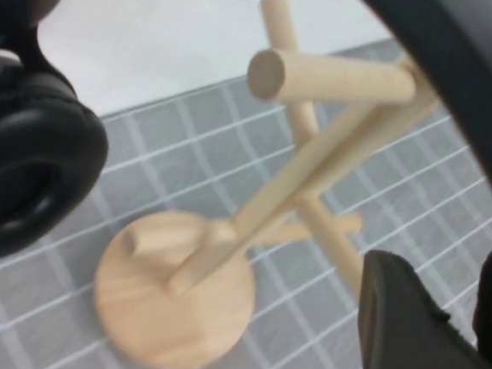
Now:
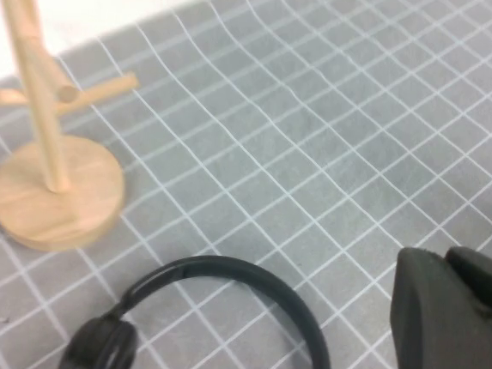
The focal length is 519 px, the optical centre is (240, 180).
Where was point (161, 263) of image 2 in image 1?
out of view
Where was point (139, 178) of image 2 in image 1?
[261, 276]
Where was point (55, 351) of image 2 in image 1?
out of view
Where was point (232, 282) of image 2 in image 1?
out of view
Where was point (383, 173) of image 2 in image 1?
out of view
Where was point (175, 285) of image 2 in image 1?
out of view
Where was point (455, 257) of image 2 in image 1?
on the gripper
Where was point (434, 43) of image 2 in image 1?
out of view
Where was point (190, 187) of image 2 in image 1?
[318, 300]
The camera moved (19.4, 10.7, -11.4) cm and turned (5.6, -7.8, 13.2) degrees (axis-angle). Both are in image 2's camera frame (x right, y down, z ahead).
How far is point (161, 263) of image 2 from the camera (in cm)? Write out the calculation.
In image 1: out of view, so can't triangulate
Estimated depth ~ 46.0 cm
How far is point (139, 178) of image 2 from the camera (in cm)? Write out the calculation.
In image 1: (261, 276)
Lens distortion: small
Without the rotation = (261, 276) rotated by (-5.6, 7.8, -13.2) degrees = (362, 315)
Shift in x = 362 - 139 = 223 px
Pixels from centre = 362 - 240 = 122 px
Depth = (focal length * move right - pixels from centre * move ahead) / shift = (519 * 19.4 - 122 * (-11.4)) / 223 = (10068.6 - (-1390.8)) / 223 = 11459.4 / 223 = 51.4 cm
